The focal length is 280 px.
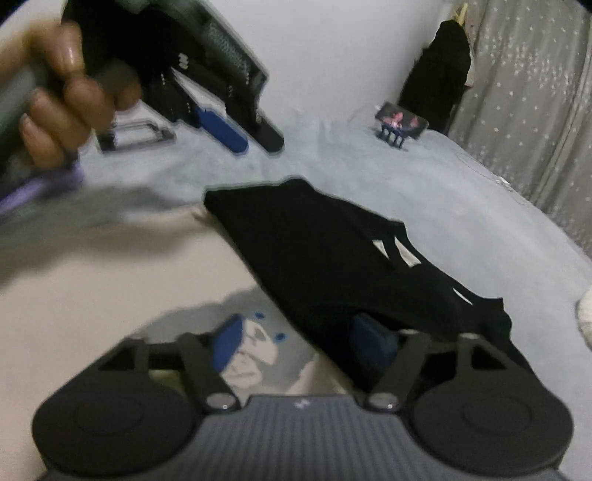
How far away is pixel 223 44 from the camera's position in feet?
0.341

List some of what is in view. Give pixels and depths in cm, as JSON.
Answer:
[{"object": "cream garment", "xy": [111, 281], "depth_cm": 16.3}, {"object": "black garment", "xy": [315, 252], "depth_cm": 23.2}]

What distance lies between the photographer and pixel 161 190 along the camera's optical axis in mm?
257

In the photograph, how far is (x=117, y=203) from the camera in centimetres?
22.2

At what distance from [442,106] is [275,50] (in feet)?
4.312

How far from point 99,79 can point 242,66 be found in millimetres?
85

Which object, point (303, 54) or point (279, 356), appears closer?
point (279, 356)

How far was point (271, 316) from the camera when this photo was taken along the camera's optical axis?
18.6cm

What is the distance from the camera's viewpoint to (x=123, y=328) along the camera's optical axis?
0.142 meters

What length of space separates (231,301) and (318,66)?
1536 millimetres

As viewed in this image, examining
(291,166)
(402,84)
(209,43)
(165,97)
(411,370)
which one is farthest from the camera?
(402,84)

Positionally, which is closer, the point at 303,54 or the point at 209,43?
the point at 209,43

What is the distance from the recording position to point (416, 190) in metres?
0.475

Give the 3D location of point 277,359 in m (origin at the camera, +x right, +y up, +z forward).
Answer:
(-0.015, -0.064, 0.162)

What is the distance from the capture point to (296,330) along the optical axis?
0.181 m

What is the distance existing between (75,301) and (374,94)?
6.952ft

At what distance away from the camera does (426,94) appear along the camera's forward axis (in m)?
1.659

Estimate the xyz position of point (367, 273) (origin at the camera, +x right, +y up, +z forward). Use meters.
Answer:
(0.055, -0.015, 0.228)
